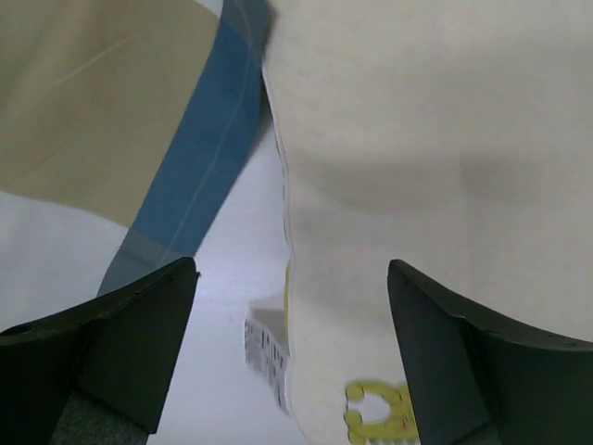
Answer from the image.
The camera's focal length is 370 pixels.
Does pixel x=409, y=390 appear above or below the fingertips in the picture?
In the picture, pixel x=409, y=390 is below the fingertips.
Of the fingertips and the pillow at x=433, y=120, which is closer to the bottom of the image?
The fingertips are closer to the bottom edge than the pillow at x=433, y=120.
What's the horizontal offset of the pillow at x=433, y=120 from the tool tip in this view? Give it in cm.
9.8 centimetres right to line up with the pillow at x=433, y=120.
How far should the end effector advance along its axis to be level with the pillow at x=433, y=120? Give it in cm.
14.3 centimetres more.
